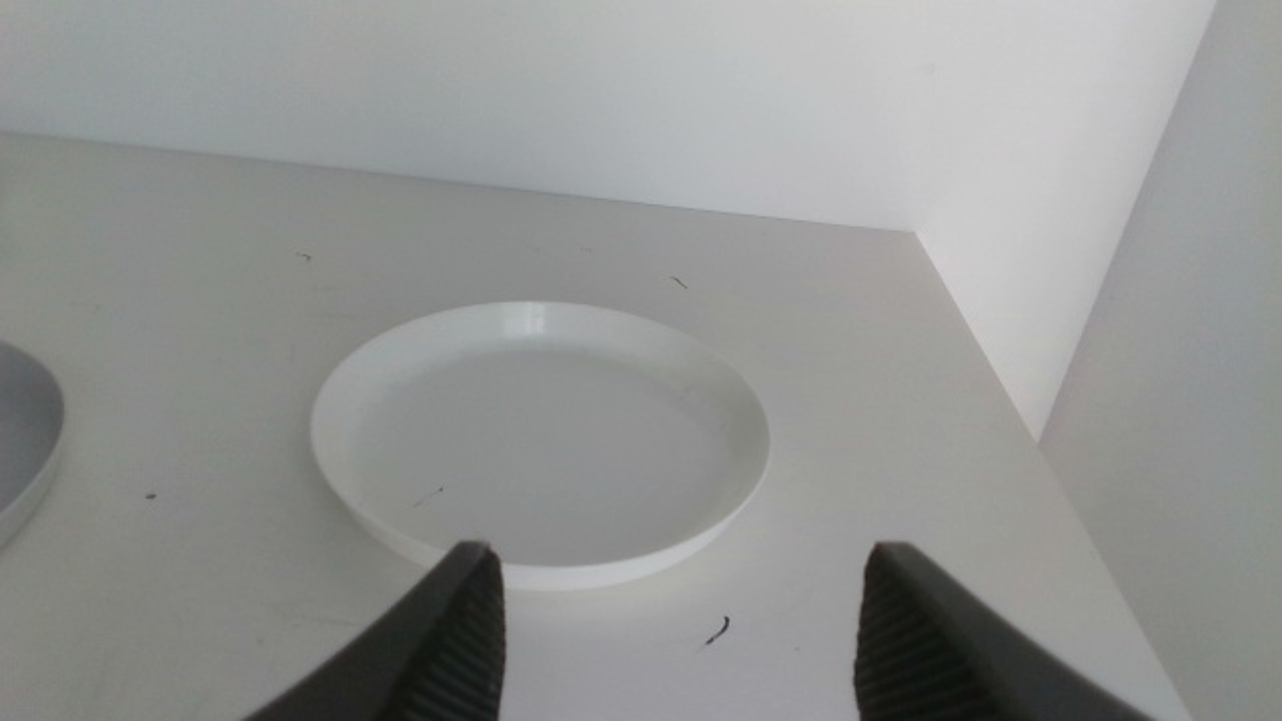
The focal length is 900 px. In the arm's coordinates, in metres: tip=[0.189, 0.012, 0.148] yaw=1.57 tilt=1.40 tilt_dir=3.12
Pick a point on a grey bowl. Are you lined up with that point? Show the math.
Grey bowl: pixel (33, 411)
Going straight down, the gripper lands: below the picture
Error right in the picture ≈ -0.238 m
Error up in the picture ≈ 0.219 m
Picture right, in the arm's axes = (cos(yaw), sin(yaw)) = (cos(1.57), sin(1.57)) = (0.001, 1.000)
Picture up, in the arm's axes = (-sin(yaw), cos(yaw)) = (-1.000, 0.001)
Move = error right × picture right + error up × picture up = -0.238 × (0.001, 1.000) + 0.219 × (-1.000, 0.001) = (-0.219, -0.238) m
Target = tip + move = (0.189, 0.012) + (-0.219, -0.238) = (-0.030, -0.226) m
Length of the move = √((-0.219)² + (-0.238)²) = 0.323 m
Lined up (within 0.02 m)? 0.323 ≥ 0.02, so no
